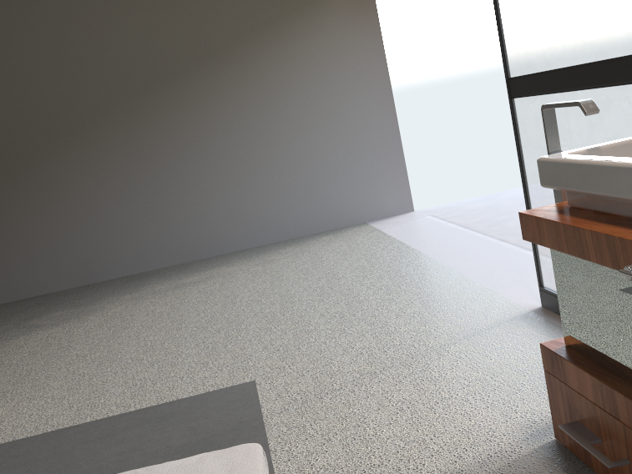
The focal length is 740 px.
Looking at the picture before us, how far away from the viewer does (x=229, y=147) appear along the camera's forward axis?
6.77m

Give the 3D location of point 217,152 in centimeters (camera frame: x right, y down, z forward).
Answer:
(-90, -77, 676)

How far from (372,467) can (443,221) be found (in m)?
4.13

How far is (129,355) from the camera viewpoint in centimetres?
412

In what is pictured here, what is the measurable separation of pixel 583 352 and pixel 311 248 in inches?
170

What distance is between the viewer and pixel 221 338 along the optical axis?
4090 millimetres

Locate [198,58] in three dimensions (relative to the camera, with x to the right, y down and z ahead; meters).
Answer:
(-1.05, -1.59, 6.62)

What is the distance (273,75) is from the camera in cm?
674

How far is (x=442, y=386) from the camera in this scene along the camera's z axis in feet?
9.20

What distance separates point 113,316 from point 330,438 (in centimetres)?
301

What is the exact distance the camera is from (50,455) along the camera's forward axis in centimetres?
294

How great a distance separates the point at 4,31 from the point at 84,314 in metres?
2.67

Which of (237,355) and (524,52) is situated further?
(524,52)

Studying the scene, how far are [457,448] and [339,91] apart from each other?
4973 millimetres

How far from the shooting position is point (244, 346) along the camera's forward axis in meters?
3.85

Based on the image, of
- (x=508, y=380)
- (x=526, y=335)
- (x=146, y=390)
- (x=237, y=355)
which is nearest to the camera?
(x=508, y=380)

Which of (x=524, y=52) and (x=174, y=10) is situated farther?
(x=174, y=10)

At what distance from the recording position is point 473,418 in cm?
249

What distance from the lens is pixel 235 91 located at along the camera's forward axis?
22.0 feet

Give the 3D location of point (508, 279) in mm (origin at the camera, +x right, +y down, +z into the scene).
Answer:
(1063, 237, 4064)

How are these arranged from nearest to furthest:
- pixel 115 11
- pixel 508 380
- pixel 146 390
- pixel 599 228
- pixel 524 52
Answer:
pixel 599 228 < pixel 508 380 < pixel 146 390 < pixel 524 52 < pixel 115 11

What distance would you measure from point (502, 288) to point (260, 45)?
12.2ft

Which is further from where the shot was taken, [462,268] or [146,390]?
[462,268]
